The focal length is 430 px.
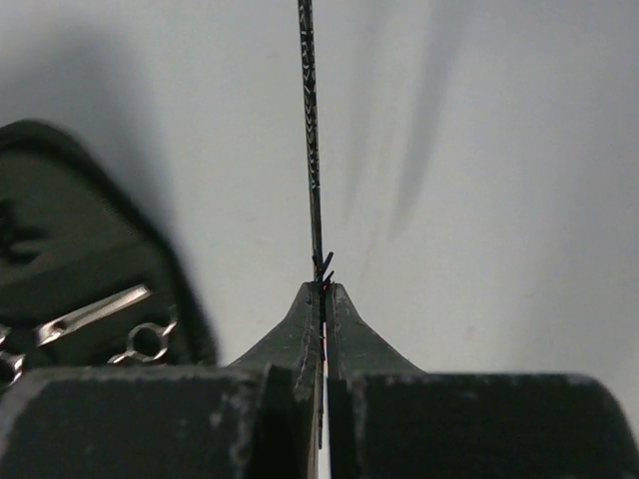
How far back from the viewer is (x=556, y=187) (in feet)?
0.70

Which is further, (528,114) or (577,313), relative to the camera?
(577,313)

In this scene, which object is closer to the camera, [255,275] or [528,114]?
[528,114]

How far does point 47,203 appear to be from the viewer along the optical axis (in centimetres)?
23.8

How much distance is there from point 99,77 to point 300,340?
8.91 inches

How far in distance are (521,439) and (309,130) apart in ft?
0.69

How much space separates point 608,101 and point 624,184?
0.04 meters

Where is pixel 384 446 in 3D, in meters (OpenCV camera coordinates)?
(0.005, 0.015, 0.031)

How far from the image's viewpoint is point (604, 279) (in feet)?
0.72

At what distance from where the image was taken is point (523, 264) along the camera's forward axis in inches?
8.94

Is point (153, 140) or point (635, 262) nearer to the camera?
point (635, 262)

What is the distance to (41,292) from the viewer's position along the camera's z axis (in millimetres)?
281

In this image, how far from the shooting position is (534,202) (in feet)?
0.71

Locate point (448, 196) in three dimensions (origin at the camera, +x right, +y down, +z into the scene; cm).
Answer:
(6.8, -2.3, 22.5)

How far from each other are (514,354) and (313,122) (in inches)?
6.77

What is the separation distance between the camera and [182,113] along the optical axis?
24.1cm

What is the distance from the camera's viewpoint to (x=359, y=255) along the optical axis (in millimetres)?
243

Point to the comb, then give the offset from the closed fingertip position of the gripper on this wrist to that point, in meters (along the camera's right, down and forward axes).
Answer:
(309, 130), offset (-0.007, -0.076, 0.079)
